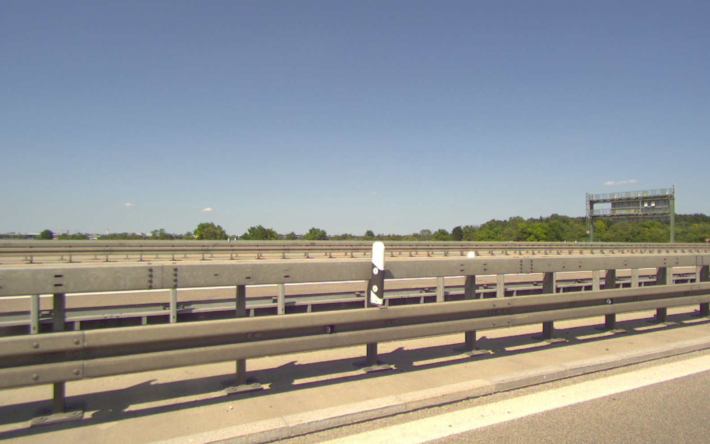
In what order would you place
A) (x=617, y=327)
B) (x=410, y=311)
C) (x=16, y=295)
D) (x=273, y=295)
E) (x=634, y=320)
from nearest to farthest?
1. (x=16, y=295)
2. (x=273, y=295)
3. (x=617, y=327)
4. (x=634, y=320)
5. (x=410, y=311)

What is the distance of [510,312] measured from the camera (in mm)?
4865

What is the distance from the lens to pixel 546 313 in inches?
201

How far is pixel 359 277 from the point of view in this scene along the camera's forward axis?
4170mm

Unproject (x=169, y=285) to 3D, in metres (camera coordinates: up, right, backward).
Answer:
(-0.47, -1.41, -3.33)

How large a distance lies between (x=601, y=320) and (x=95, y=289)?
6.24m

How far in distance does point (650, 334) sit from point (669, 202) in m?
86.7

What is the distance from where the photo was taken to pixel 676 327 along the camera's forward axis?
21.1 ft

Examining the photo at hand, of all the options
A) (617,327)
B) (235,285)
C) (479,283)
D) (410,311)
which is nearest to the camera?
(235,285)

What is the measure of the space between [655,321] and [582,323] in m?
1.30

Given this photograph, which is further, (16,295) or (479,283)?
(479,283)

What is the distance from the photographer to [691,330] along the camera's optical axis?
6.22 meters

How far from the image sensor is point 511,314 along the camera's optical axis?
15.9 feet

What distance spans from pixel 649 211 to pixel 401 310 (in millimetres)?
86511

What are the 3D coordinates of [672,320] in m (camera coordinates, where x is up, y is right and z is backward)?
(-1.48, 4.98, -6.88)

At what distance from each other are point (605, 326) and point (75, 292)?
5.88 meters

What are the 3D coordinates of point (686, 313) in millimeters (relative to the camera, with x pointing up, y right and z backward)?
(-1515, 5687, -7536)

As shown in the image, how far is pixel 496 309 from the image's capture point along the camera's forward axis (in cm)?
483

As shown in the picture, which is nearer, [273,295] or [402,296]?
[273,295]

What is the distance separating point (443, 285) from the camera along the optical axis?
764 cm

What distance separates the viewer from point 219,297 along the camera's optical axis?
231 inches

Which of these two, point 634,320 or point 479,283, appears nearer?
point 634,320

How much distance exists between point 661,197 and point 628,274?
83.7 m
